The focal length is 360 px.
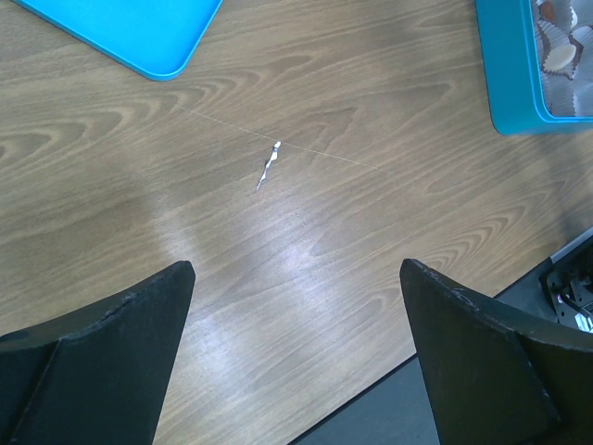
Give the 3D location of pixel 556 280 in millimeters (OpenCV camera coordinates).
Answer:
(313, 67, 437)

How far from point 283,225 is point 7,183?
0.196 metres

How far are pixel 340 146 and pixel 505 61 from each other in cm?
22.6

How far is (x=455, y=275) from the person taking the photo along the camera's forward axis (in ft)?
1.272

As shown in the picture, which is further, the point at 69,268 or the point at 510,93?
the point at 510,93

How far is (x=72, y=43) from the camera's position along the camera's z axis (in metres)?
0.256

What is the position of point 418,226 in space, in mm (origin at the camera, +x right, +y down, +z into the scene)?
(122, 1, 371)

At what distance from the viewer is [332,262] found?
0.329m

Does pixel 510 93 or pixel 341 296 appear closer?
pixel 341 296

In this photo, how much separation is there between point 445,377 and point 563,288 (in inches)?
17.01

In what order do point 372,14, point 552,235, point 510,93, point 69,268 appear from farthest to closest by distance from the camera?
point 552,235 > point 510,93 > point 372,14 > point 69,268

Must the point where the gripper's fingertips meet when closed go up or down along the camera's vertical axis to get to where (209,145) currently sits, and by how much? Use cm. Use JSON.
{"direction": "up", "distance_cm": 8.2}

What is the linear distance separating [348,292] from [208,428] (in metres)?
0.160

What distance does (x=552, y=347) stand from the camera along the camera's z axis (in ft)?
0.201

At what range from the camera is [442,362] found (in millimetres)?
107

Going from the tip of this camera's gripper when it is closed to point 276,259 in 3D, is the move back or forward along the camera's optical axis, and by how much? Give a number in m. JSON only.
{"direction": "forward", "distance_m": 0.158}

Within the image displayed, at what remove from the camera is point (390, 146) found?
362mm

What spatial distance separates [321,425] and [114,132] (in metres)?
0.294

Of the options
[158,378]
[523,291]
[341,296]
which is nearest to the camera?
[158,378]

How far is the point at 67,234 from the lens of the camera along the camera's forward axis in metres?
0.248

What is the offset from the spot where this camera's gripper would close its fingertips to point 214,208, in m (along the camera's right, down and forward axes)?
(-0.066, -0.031, 0.140)

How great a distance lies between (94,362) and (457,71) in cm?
44.5

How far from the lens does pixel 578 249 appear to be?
1.528ft

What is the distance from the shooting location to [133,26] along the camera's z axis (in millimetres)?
272

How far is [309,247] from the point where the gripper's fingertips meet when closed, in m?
0.171

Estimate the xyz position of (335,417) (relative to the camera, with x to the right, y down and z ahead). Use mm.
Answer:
(32, 172, 321)

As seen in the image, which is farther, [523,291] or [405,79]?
[523,291]
